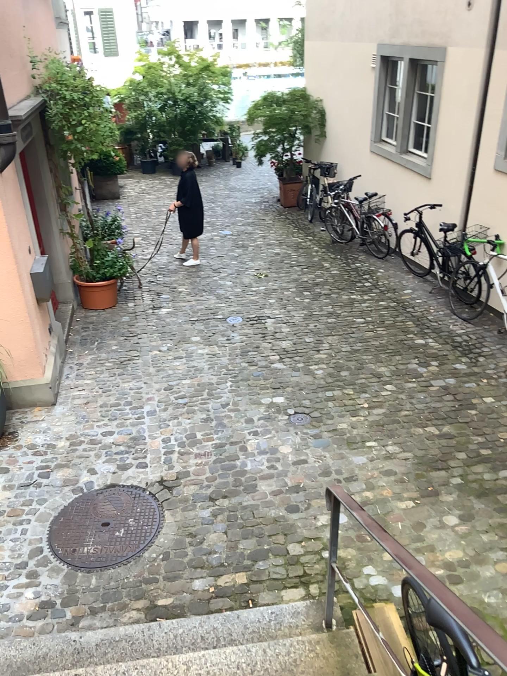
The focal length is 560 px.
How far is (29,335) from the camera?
4.58 meters

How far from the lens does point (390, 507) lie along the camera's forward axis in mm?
3623

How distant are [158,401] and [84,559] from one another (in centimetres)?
171

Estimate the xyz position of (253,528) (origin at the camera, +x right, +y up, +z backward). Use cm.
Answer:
(1, -124, -353)

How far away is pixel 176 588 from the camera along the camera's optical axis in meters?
3.13

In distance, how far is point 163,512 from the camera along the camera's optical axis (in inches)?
145

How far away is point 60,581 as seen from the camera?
3213mm

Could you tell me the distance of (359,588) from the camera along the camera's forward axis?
259cm

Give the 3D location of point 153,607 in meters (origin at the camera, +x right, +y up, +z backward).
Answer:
(-0.53, -1.49, -3.01)

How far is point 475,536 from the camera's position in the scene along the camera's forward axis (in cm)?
338

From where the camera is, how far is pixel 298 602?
2.97 metres

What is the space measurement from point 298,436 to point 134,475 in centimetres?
127

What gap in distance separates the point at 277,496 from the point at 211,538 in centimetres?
55

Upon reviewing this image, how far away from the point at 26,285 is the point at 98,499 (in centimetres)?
182

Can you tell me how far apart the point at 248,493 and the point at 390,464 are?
105cm

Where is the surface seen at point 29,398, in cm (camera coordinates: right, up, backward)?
(-188, -57, -473)

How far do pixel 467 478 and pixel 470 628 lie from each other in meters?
2.81

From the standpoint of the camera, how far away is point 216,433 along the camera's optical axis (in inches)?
175
